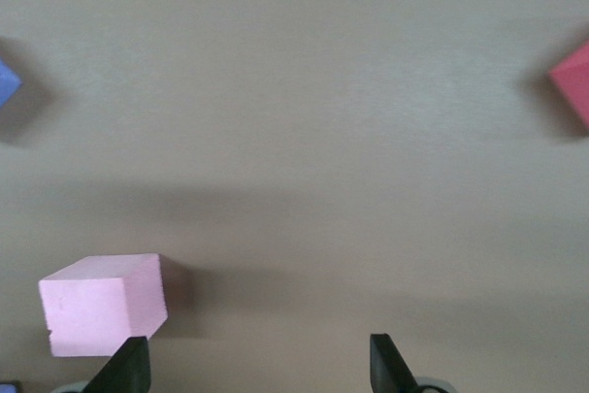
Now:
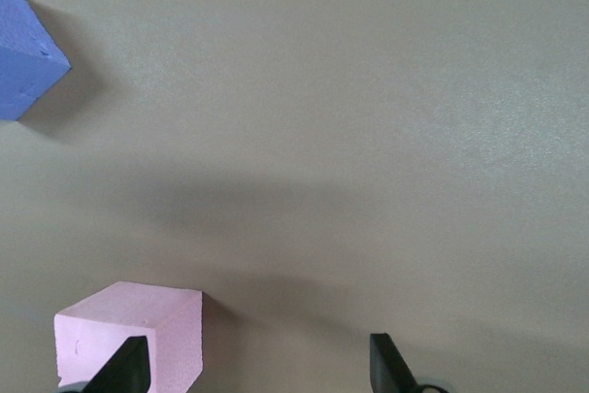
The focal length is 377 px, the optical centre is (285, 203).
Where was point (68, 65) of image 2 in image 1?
[19, 81]
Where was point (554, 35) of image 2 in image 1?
[389, 27]
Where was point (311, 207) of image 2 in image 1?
[234, 173]
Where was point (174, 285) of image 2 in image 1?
[134, 252]
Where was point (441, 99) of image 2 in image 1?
[319, 80]
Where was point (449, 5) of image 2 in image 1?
[314, 10]
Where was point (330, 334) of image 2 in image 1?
[262, 270]
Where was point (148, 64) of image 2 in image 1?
[89, 75]
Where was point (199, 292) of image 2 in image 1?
[156, 254]
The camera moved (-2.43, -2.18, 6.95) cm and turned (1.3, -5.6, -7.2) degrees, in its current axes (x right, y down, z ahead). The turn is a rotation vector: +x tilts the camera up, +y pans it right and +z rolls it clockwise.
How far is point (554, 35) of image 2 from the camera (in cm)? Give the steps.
Match in image 1: (389, 27)
Lens distortion: small
With the camera's turn undone = (389, 27) rotated by (-1.3, 5.6, 7.2) degrees = (450, 48)
Parallax in x = 450 - 554 = -104 px
Pixels from centre = 450 - 285 = 165 px
Depth = (focal length · move right - pixels from centre · move ahead) / parallax = (377 · (-2.43) - 165 · 6.95) / (-104) = (-916.11 - 1146.75) / (-104) = -2062.86 / (-104) = 19.8 cm
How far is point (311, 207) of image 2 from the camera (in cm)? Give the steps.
Match in image 1: (234, 173)
Lens distortion: small
With the camera's turn undone = (234, 173) rotated by (-1.3, 5.6, 7.2) degrees = (275, 178)
Parallax in x = 275 - 311 = -36 px
Pixels from centre = 275 - 285 = -10 px
Depth = (focal length · move right - pixels from centre · move ahead) / parallax = (377 · (-2.43) - (-10) · 6.95) / (-36) = (-916.11 - (-69.5)) / (-36) = -846.61 / (-36) = 23.5 cm
